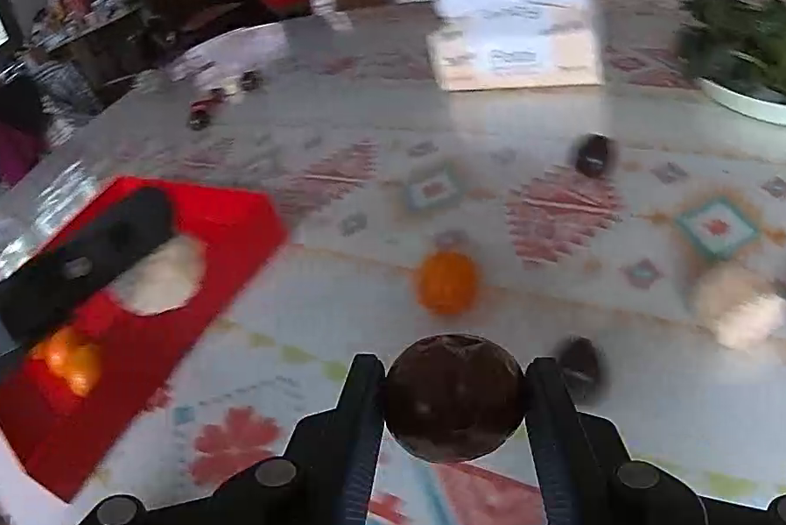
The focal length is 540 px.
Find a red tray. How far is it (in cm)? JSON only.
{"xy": [56, 431], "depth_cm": 20.5}
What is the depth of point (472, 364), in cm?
11.0
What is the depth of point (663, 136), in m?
0.337
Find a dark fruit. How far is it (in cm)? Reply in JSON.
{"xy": [455, 392], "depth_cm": 10.6}
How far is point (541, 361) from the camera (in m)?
0.114
